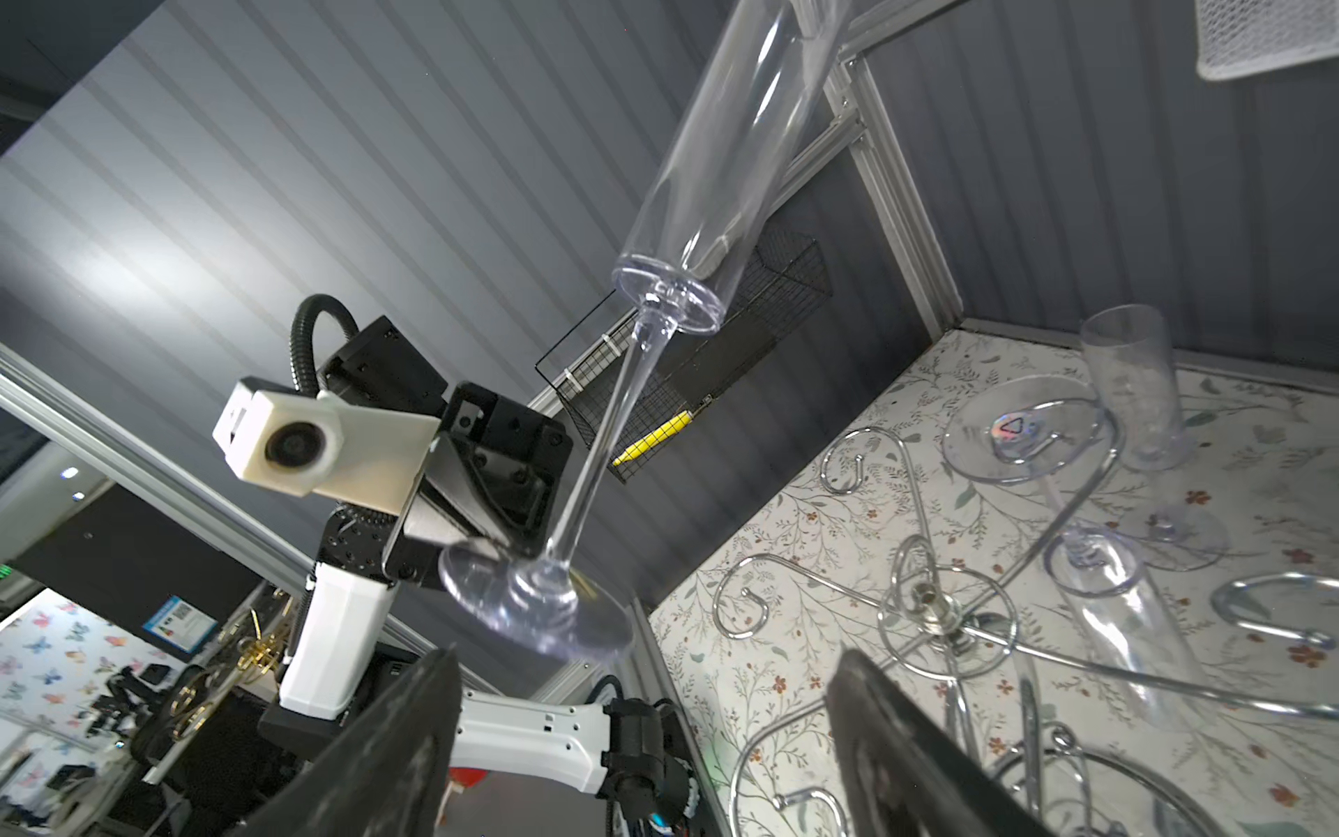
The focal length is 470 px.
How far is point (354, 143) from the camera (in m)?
0.553
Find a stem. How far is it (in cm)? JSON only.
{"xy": [653, 329], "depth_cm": 17.2}
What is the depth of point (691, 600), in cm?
76.5
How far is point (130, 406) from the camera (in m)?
0.563
